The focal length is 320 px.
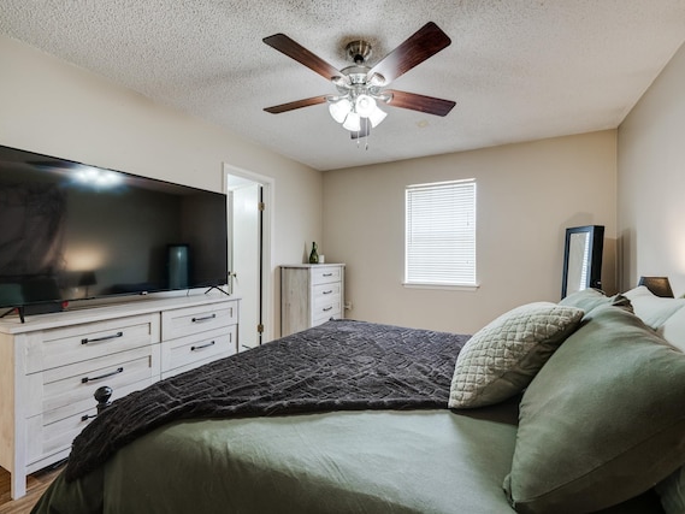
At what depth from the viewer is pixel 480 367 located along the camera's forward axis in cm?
108

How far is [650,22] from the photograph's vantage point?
1.66 meters

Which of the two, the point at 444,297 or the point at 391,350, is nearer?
the point at 391,350

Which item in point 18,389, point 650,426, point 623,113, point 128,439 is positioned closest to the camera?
point 650,426

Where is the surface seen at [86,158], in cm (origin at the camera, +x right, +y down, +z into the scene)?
(-179, -69, 235)

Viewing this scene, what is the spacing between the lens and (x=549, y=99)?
2.52 meters

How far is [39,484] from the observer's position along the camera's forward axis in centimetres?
180

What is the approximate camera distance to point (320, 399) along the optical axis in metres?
1.16

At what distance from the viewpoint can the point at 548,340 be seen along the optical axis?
1.02 m

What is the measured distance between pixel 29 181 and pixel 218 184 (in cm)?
152

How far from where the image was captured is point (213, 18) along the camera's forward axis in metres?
1.79

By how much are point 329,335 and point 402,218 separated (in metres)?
2.50

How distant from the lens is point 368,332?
214 cm

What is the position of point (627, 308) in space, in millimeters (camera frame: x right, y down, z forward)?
(1106, 201, 1192)

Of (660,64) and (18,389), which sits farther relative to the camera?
(660,64)

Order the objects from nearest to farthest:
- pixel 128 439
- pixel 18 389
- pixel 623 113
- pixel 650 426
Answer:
1. pixel 650 426
2. pixel 128 439
3. pixel 18 389
4. pixel 623 113

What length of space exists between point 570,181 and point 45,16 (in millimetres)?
4253

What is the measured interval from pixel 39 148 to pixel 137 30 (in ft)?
3.24

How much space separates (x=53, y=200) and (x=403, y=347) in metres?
2.21

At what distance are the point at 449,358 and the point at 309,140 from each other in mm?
2756

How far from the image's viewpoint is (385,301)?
14.1 ft

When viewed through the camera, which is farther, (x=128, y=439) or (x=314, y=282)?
(x=314, y=282)

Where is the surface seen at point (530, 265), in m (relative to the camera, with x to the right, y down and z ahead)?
(2.06, 0.09, 3.42)
